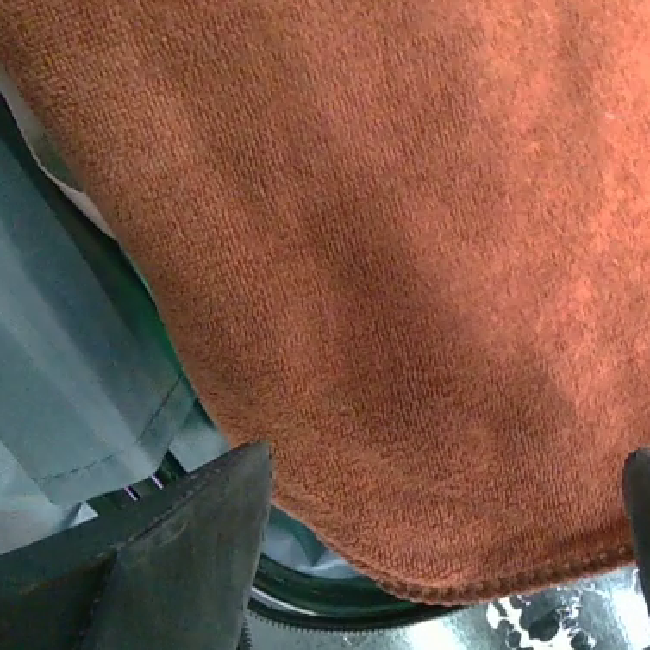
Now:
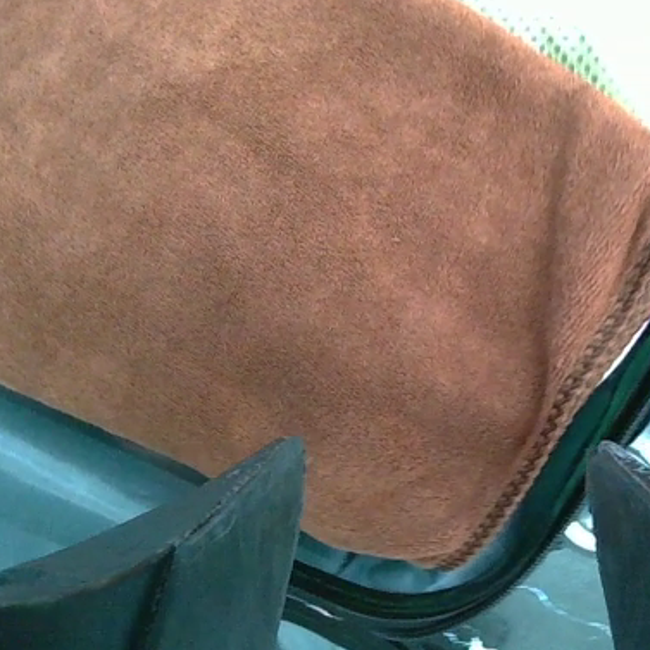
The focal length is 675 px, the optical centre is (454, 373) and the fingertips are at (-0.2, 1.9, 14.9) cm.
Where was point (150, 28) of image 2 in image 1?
out of view
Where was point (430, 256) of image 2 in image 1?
[633, 306]
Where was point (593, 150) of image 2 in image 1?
out of view
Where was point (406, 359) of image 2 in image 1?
[548, 388]
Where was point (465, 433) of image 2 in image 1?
[542, 493]
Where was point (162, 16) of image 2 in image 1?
out of view
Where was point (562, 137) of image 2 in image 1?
out of view
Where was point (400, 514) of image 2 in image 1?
[402, 523]
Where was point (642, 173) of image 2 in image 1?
out of view
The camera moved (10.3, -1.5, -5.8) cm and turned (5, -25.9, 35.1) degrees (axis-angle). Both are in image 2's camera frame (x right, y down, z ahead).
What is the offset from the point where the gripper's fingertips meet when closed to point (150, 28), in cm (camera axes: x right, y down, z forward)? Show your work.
Match in image 1: out of view, so can't triangulate
Depth by eye ~ 20.5 cm
Right of the camera = (x - centre x) * depth / focal length = (150 - 454) * 20.5 / 675 = -9.2 cm
Down from the camera = (y - centre y) * depth / focal length = (28 - 373) * 20.5 / 675 = -10.5 cm
Offset = (right, down, depth) - fingertips = (-9.2, -10.5, 20.5) - (-0.2, 1.9, 14.9) = (-9.0, -12.4, 5.6) cm
Between the fingers? no
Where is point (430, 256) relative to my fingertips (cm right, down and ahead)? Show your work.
Match in image 1: (633, 306)
Lens distortion: small
With the camera's turn undone = (633, 306) rotated by (-5, 25.9, -35.1) degrees = (927, 137)
Shift in x = 927 - 430 = 497 px
Pixels from centre = 927 - 454 = 473 px
Depth = (focal length * move right - pixels from centre * move ahead) / shift = (675 * 10.3 - 473 * (-5.8)) / 497 = (6952.5 - (-2743.4)) / 497 = 9695.9 / 497 = 19.5 cm
Right of the camera = (x - centre x) * depth / focal length = (430 - 454) * 19.5 / 675 = -0.7 cm
Down from the camera = (y - centre y) * depth / focal length = (256 - 373) * 19.5 / 675 = -3.4 cm
Offset = (right, down, depth) - fingertips = (-0.7, -3.4, 19.5) - (-0.2, 1.9, 14.9) = (-0.5, -5.3, 4.6) cm
Between the fingers? no
